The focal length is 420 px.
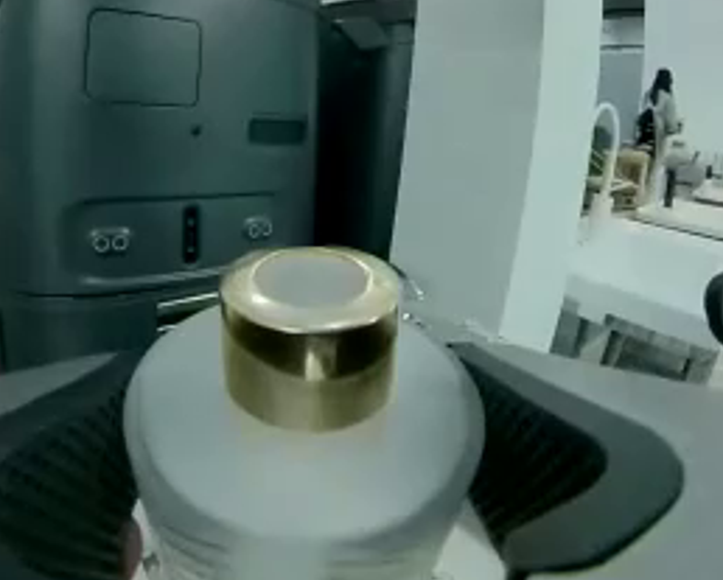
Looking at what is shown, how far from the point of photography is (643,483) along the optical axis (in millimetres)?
61

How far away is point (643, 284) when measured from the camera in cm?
75.9

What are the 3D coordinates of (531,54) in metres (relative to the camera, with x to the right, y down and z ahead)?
(0.237, -0.298, 0.490)

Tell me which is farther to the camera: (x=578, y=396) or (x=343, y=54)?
(x=343, y=54)

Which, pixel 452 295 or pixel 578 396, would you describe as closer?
pixel 578 396

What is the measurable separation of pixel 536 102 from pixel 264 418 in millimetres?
559

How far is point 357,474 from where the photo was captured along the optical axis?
8.6cm

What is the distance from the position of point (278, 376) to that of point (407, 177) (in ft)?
2.230

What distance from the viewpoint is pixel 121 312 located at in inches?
22.51

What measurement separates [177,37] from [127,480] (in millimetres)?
558

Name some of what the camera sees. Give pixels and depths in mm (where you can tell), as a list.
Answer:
- frosted glass bottle (304,480)
- gold cap (312,334): 74 mm

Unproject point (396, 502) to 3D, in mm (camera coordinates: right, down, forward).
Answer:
(7, 42, 85)

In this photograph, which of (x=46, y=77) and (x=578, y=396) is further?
(x=46, y=77)

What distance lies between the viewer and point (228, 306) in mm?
78

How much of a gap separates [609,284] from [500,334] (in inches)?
10.83

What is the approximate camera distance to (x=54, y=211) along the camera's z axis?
0.465 metres

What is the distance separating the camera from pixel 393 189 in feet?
3.203

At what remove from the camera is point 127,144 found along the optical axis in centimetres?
48.2
